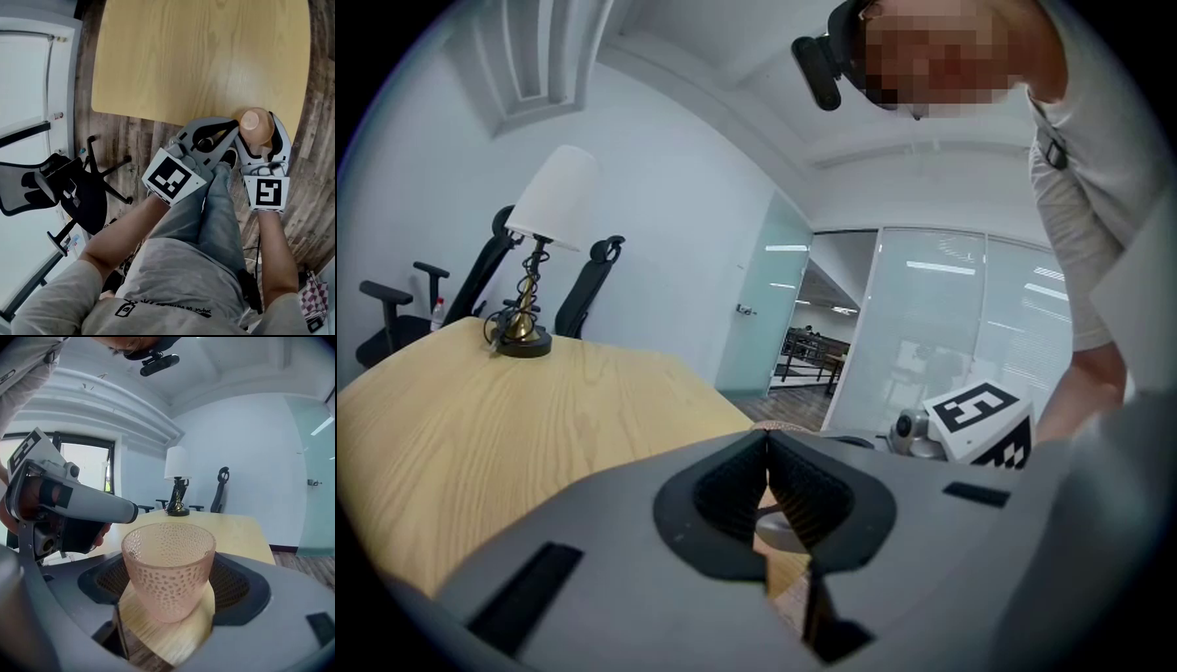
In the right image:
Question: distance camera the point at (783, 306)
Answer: 234.0 centimetres.

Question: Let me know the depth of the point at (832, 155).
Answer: 192.6 centimetres.

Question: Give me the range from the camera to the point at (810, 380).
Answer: 376.6 centimetres.

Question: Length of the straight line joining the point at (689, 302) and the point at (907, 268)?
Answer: 201.4 centimetres.

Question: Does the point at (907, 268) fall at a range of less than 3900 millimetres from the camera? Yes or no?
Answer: Yes.

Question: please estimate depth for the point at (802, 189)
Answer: 228.8 centimetres.

